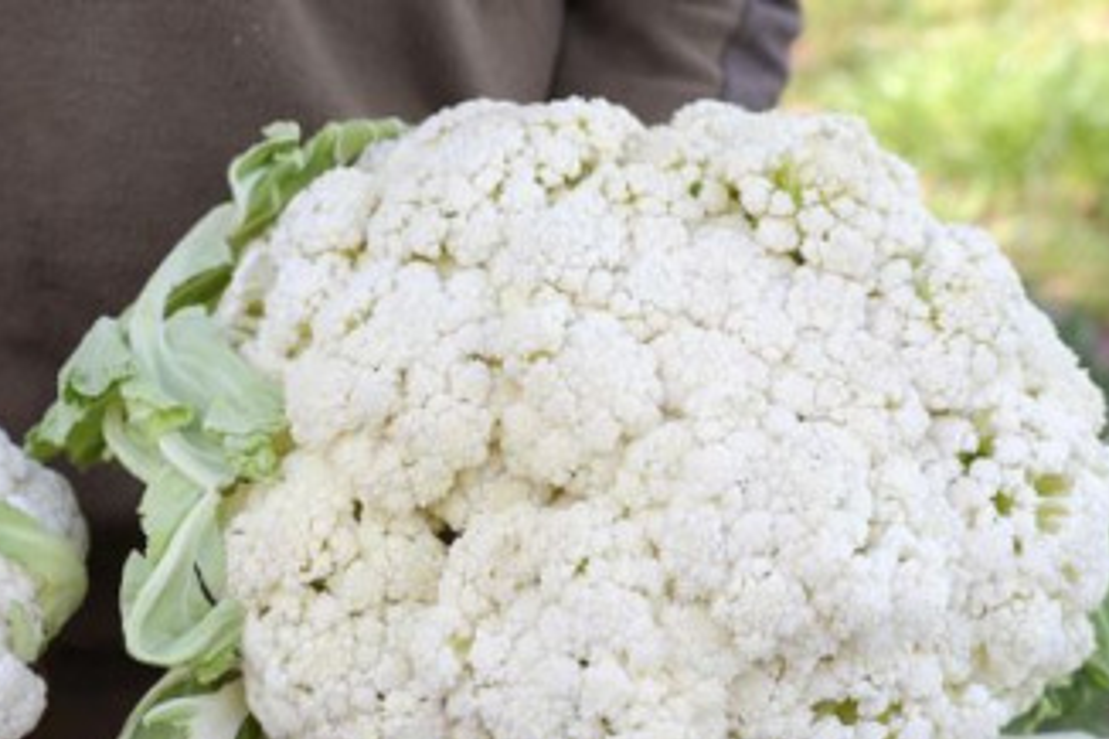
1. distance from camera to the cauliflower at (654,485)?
32.4 inches
